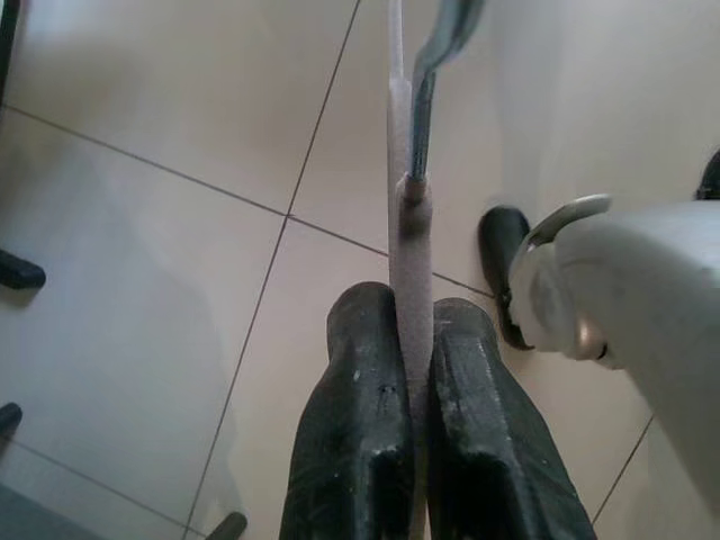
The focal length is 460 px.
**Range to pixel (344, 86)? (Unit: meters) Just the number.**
0.623

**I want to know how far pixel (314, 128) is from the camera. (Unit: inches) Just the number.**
25.3

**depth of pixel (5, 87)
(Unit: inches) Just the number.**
32.1

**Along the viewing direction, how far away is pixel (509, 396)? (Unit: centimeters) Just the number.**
6.5

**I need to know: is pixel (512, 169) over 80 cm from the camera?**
no

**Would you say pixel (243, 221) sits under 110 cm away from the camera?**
yes

